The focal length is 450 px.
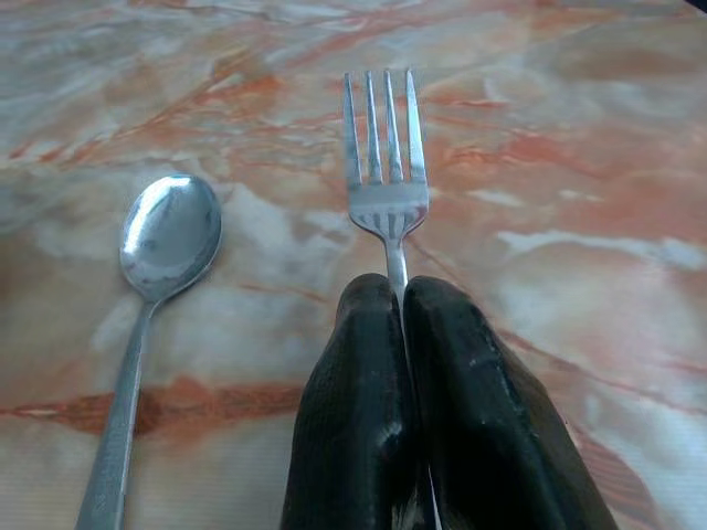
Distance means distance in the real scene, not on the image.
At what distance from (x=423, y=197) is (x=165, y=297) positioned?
104mm

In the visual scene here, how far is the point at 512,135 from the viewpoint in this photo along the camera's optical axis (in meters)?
0.225

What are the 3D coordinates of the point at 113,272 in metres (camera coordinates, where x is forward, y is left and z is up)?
(0.182, 0.097, -0.004)

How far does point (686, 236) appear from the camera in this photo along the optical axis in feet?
0.550

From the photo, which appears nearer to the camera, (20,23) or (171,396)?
(171,396)

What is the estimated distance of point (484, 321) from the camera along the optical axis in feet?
0.245

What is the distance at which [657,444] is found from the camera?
11.8cm

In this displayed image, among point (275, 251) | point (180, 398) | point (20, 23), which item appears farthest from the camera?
point (20, 23)

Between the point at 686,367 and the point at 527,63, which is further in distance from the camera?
the point at 527,63

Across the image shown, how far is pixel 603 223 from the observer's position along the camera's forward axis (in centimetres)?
17.6

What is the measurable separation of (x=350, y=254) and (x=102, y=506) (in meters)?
0.111

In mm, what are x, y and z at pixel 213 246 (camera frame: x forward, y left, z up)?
(184, 56, 7)

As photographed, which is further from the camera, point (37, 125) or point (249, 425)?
point (37, 125)

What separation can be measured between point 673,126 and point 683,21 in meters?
0.144

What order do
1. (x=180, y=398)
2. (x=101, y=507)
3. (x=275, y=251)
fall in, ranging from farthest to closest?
(x=275, y=251)
(x=180, y=398)
(x=101, y=507)

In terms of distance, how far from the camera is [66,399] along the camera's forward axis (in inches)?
5.67

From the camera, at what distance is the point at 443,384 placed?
6.5cm

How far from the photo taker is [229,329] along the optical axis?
0.157m

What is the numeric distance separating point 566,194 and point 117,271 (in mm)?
191

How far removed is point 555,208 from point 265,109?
0.177 m

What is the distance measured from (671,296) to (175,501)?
6.56 inches

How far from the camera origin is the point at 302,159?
9.01 inches

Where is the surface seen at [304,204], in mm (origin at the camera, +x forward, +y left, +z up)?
(202, 21, 26)
